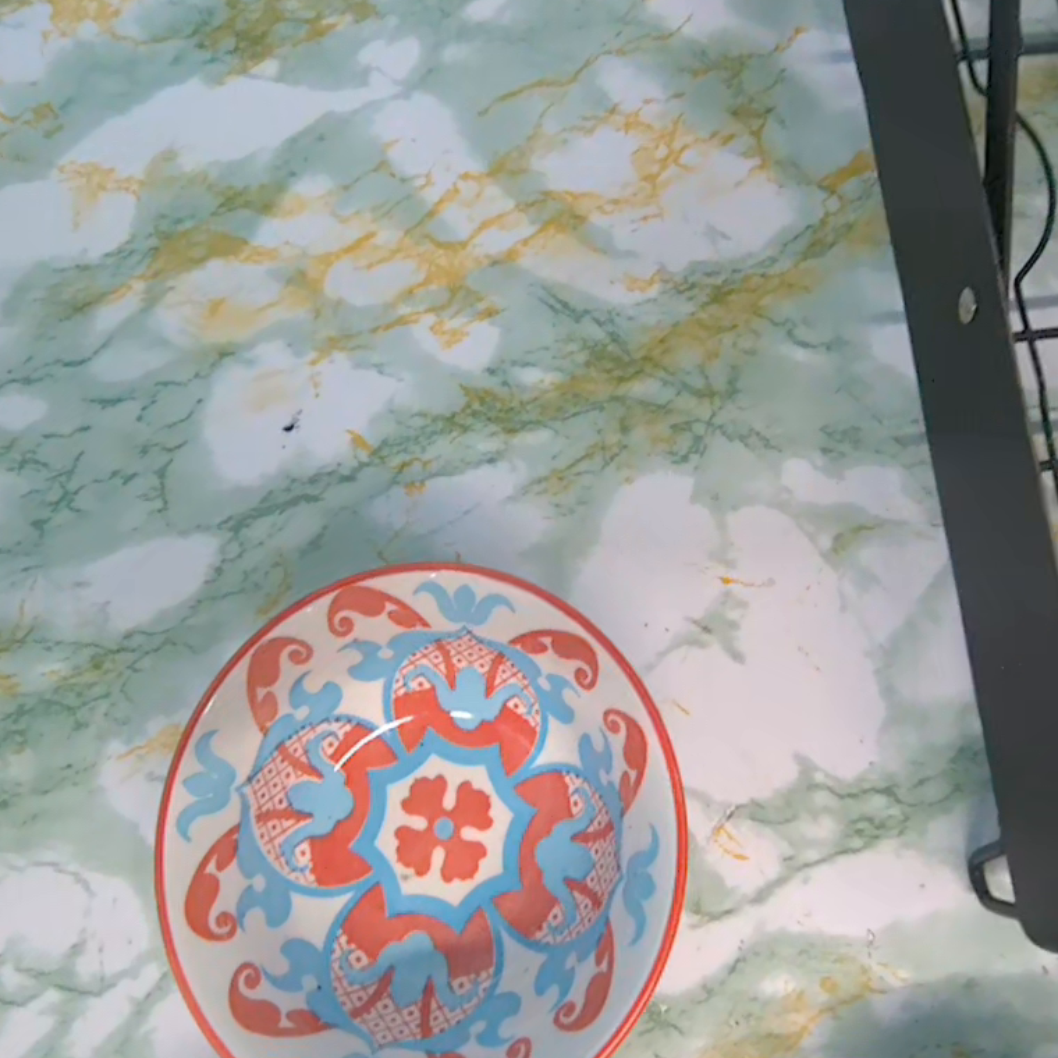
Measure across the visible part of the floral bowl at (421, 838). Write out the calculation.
Actual size: about 12.4 cm
Edges: (158, 856), (685, 856)
Apparent size = 685 - 158 = 527 px
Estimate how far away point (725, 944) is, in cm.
26.9
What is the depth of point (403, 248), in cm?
30.5
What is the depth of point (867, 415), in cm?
29.7
